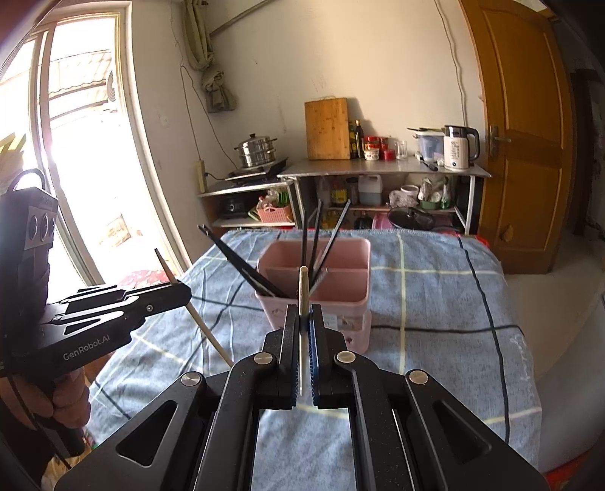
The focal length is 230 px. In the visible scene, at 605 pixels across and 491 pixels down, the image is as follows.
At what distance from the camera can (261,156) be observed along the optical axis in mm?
1430

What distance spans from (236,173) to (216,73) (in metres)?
0.915

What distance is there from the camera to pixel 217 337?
0.383 metres

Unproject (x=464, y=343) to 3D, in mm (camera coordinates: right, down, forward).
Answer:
(249, 136, 271)

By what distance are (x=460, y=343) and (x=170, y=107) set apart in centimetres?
180.6

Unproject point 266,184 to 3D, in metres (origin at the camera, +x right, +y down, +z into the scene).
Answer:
(-0.200, -0.405, 1.320)

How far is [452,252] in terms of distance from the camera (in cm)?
45.6

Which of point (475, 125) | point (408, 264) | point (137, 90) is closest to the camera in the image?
point (408, 264)

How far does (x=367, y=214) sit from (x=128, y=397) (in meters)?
1.671

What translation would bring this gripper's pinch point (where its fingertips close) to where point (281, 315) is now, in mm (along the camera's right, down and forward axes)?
(-27, 48, 180)

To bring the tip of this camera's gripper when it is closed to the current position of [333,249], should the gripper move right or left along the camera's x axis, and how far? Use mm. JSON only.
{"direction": "right", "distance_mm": 46}

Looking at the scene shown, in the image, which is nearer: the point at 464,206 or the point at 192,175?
the point at 464,206

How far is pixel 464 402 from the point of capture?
195 mm

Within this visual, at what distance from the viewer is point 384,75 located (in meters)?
1.126

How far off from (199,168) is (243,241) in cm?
110.3

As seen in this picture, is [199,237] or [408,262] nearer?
[408,262]

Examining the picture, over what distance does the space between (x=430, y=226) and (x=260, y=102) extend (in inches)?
58.48

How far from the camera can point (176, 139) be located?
1.265 m

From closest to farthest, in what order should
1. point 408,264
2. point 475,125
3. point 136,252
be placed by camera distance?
1. point 408,264
2. point 475,125
3. point 136,252

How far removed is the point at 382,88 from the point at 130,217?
3919 mm

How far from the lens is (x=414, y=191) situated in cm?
138.0

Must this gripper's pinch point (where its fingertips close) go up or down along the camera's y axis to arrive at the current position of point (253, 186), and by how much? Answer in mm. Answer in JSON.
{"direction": "up", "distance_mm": 447}

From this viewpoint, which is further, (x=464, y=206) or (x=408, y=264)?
(x=464, y=206)

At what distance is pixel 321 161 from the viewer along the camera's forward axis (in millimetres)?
1505

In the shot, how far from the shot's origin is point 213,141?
1.565 metres

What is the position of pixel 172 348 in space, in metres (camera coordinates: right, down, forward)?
(-0.243, 0.181, 0.369)

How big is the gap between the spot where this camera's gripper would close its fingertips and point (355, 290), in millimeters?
183
